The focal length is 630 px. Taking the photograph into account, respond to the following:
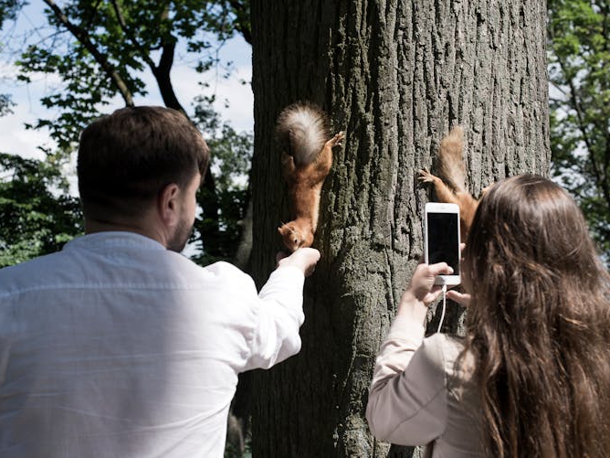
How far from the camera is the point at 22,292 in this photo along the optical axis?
4.39 ft

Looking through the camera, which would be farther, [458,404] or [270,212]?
[270,212]

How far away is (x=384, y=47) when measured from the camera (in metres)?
2.24

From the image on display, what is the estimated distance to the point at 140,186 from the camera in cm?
148

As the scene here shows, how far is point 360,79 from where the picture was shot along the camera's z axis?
226 cm

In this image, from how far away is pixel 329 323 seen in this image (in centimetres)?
228

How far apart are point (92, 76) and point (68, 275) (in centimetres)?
975

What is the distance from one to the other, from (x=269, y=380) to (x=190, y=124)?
1.26 meters

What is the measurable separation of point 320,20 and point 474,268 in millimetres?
1224

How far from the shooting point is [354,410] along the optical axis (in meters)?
2.21

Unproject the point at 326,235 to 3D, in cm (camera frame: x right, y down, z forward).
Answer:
(8, 2, 227)

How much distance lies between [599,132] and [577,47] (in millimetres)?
1889

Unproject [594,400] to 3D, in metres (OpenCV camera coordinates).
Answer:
(0.67, 0.40, 1.43)

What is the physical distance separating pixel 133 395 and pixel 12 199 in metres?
10.4

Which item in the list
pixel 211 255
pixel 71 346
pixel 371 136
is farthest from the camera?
pixel 211 255

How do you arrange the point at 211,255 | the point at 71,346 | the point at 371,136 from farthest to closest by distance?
the point at 211,255 > the point at 371,136 > the point at 71,346

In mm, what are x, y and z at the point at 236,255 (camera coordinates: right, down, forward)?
(-969, 377, 8914)

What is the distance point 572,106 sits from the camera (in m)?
11.5

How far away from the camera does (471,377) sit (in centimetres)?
144

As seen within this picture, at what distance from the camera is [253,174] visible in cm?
266

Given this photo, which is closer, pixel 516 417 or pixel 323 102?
pixel 516 417

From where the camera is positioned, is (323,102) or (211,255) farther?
(211,255)

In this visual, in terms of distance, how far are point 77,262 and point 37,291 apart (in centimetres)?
10
